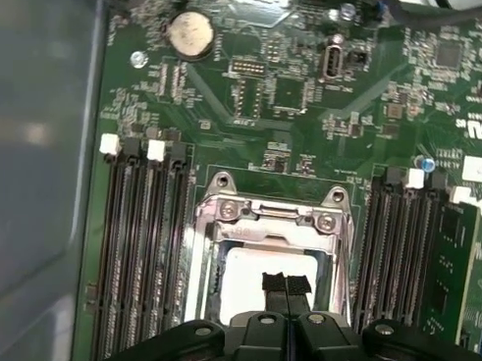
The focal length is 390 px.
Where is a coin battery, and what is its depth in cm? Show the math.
Position in the image: (189, 34)
Opposite edges: (174, 17), (209, 52)
Span in the image = √((209 − 174)² + (52 − 17)²) = 49 px
Physical span ≈ 2.3 cm
Distance from the camera = focal length × physical span / span in the image = 390 × 2.3 / 49 = 18.3 cm
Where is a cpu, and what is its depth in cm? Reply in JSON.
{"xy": [245, 281], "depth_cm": 17.9}
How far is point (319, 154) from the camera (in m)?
0.19
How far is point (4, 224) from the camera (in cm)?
12.7
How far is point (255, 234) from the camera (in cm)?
18.3
